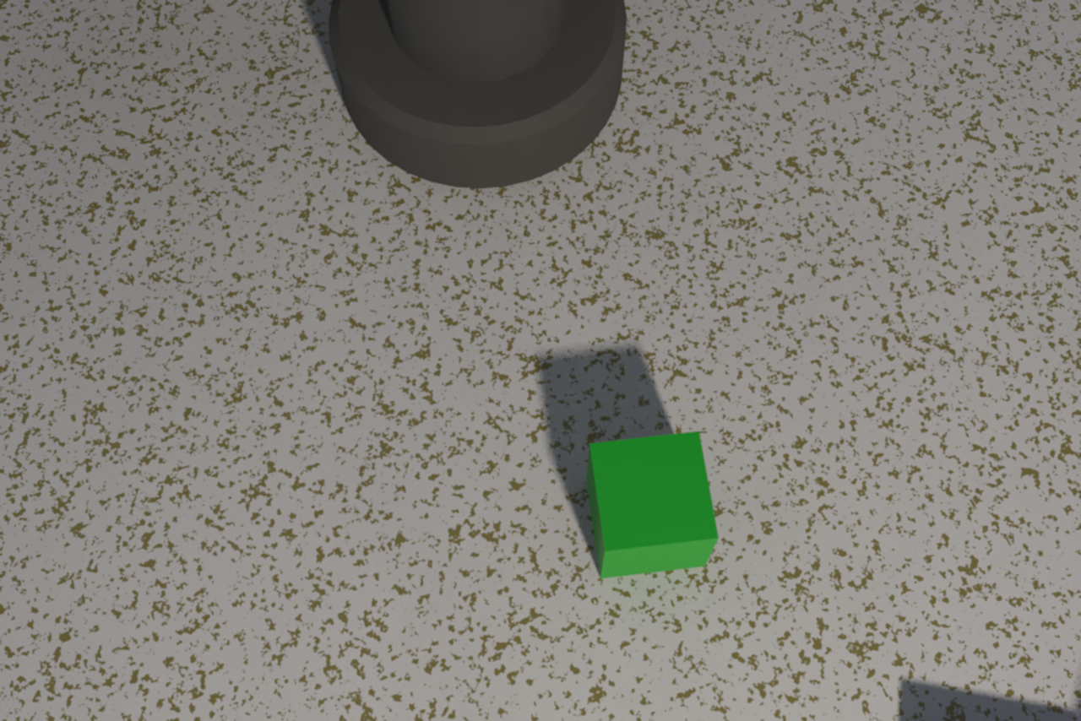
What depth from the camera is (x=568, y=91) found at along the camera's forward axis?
1.315 ft

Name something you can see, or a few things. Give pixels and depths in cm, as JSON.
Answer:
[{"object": "cube", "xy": [650, 504], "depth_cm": 34.7}]

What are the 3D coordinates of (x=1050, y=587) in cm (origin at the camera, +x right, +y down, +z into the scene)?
(15.4, 6.9, 36.9)

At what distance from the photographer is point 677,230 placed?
1.376ft

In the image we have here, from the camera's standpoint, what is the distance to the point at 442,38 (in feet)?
1.259

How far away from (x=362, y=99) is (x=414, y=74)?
0.74 inches

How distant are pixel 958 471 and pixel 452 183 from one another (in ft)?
0.630

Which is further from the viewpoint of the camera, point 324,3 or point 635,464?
point 324,3

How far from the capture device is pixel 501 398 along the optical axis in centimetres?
39.5

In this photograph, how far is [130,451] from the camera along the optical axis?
0.388 m

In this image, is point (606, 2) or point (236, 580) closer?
point (236, 580)

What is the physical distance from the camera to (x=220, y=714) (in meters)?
0.355

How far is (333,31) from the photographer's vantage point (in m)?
0.414

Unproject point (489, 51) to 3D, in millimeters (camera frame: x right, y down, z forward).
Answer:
(-16, -98, 388)

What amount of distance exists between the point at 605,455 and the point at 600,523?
0.067 ft

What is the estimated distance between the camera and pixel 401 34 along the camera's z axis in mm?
399

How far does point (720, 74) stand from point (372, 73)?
129mm

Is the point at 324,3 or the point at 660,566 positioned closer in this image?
the point at 660,566
